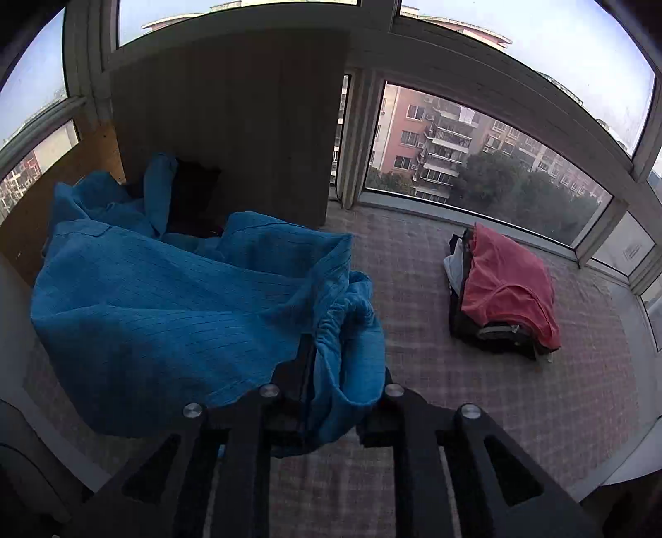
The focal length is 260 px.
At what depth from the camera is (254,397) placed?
0.071m

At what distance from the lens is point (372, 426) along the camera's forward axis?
68mm

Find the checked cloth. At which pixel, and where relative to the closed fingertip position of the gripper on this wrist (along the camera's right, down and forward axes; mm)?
(517, 405), offset (291, 167, 151)

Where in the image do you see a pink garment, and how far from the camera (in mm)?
(506, 285), 333 mm

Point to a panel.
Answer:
[231,124]

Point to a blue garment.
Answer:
(165, 306)

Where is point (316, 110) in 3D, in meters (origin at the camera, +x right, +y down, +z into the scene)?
(-0.025, -0.280, 0.364)

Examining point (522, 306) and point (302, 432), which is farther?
point (522, 306)

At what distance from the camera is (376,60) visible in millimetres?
307

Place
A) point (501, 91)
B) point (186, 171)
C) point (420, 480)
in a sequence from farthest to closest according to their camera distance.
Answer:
point (186, 171), point (501, 91), point (420, 480)

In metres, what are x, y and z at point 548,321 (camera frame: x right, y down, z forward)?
(0.355, 0.074, 0.298)

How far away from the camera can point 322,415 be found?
0.080 meters

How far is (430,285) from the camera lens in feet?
1.361

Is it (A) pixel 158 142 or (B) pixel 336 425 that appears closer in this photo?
(B) pixel 336 425

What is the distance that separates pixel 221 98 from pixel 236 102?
0.031 meters

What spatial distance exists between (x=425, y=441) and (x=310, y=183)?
0.481 metres

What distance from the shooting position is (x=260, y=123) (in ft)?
1.272

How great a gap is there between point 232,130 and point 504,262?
0.543 meters

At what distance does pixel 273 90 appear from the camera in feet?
1.113

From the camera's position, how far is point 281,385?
7.8 centimetres

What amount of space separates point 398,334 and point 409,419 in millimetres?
313
